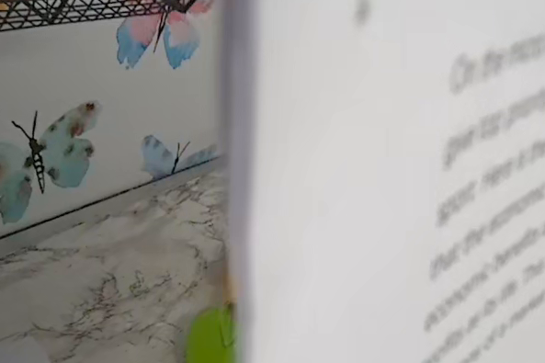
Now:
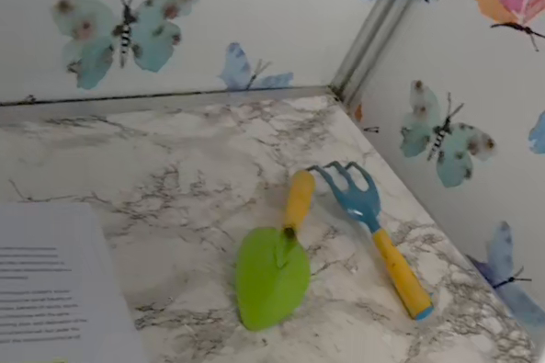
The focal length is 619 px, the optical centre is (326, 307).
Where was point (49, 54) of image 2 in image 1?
out of view
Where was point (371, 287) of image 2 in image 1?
hidden
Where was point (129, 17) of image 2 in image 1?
[36, 146]
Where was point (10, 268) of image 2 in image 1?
out of view
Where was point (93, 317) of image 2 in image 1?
out of view
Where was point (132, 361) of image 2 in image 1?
out of view
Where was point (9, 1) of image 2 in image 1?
out of view
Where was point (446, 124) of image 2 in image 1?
hidden
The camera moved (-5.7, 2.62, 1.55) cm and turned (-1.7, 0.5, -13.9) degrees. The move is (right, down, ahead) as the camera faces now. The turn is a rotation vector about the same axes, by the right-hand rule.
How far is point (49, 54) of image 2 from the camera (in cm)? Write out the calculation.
Match in image 1: out of view, so can't triangulate
Depth ≈ 55.5 cm
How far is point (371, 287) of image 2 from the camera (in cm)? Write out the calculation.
Match in image 1: hidden, so can't triangulate
Depth ≈ 65.6 cm
